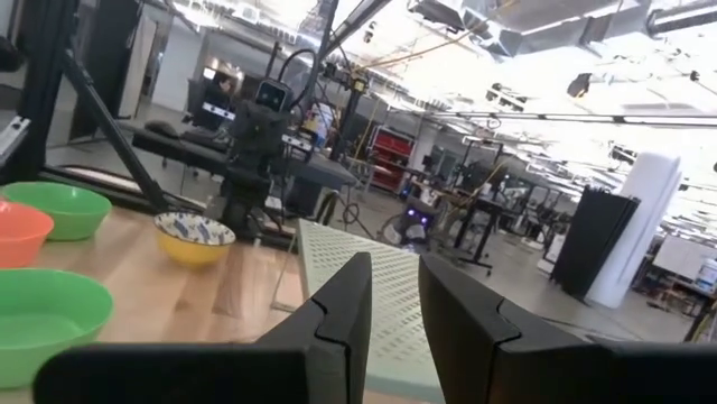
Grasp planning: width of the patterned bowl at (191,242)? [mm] Maybe 105 mm.
